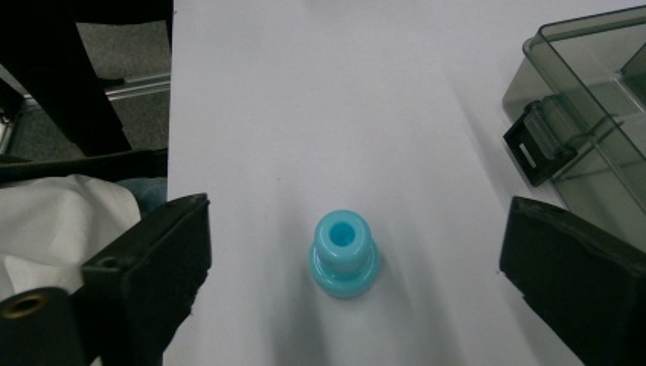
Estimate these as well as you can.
How much extra distance from the camera does the surface at column 15, row 101 have compared with the surface at column 363, row 302? [cm] Answer: 101.1 cm
For this image, determine the depth of the surface at column 585, row 104. [cm] Answer: 11.6 cm
Find which of the surface at column 134, row 119 and the surface at column 433, row 176 lies farther from the camera. Answer: The surface at column 134, row 119
Does the surface at column 239, row 116 appear deeper in the image than the surface at column 532, row 284? True or false? Answer: True
Judging from the image, how far is the surface at column 433, row 176 from the surface at column 134, row 119? [cm] Answer: 116.0 cm
